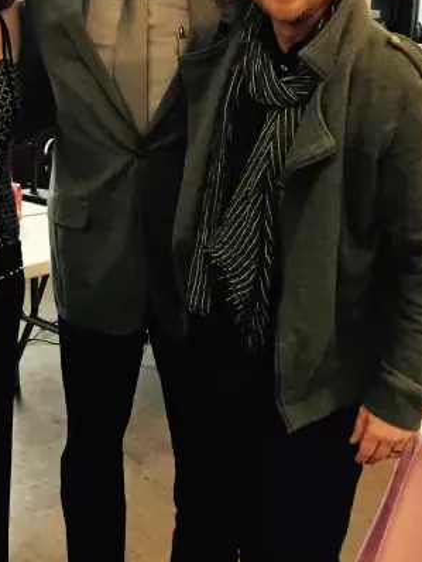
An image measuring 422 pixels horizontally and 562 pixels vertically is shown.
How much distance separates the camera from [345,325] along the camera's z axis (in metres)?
1.37

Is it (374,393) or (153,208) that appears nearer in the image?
(374,393)

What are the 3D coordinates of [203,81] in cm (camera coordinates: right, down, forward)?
(-1, -31, 146)

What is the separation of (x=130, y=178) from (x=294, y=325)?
0.44 m

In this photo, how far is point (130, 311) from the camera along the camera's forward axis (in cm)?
168

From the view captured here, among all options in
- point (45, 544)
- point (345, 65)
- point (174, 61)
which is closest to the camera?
point (345, 65)

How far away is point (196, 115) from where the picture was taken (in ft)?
4.76

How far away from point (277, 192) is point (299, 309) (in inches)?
6.4

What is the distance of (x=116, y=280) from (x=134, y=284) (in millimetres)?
33

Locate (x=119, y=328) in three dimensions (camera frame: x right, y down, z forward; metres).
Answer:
(-0.16, 0.08, 1.69)

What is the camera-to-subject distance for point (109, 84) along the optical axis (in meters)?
1.56

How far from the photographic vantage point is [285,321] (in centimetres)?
132

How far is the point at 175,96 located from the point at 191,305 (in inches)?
14.0

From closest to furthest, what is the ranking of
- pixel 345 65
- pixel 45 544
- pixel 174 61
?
pixel 345 65 → pixel 174 61 → pixel 45 544

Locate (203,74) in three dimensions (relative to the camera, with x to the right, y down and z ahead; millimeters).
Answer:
(-11, -320, 1453)

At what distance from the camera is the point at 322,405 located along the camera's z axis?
1.36 meters

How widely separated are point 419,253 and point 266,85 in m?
0.31

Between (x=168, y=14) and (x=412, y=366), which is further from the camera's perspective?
(x=168, y=14)

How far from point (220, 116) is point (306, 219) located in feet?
0.73

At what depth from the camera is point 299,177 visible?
1.27m

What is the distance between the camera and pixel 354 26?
49.9 inches

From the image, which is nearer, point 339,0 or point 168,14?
point 339,0

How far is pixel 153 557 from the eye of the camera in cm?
238
